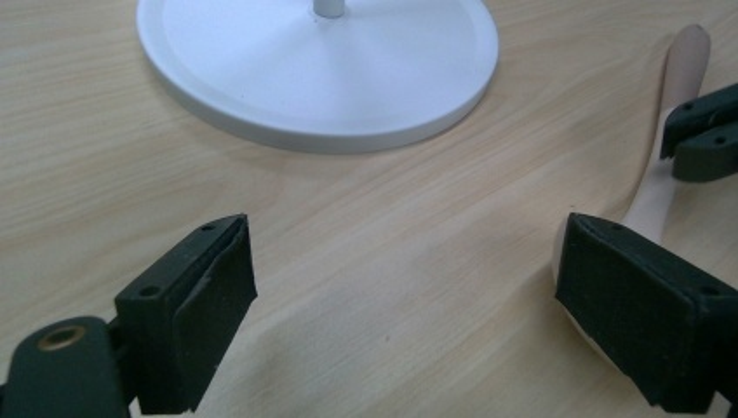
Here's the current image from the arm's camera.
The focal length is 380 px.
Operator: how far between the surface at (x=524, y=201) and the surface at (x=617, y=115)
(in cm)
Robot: 10.2 cm.
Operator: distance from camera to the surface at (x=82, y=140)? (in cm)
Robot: 16.9 cm.
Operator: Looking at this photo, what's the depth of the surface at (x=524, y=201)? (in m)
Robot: 0.183 m.
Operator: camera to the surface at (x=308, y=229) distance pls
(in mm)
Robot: 160 mm.
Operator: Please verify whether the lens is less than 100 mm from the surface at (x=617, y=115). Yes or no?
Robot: No.
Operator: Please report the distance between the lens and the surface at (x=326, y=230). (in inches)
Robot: 6.3 in.
